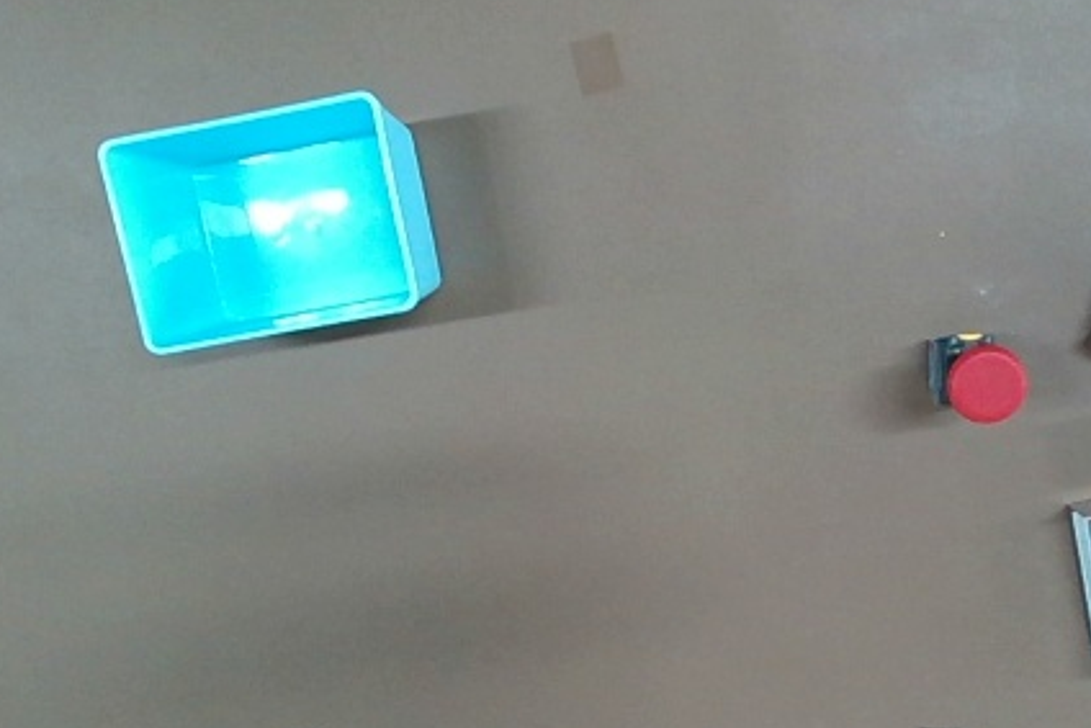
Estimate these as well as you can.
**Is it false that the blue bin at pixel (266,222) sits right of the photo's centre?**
Yes

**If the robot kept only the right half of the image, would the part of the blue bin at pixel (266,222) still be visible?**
No

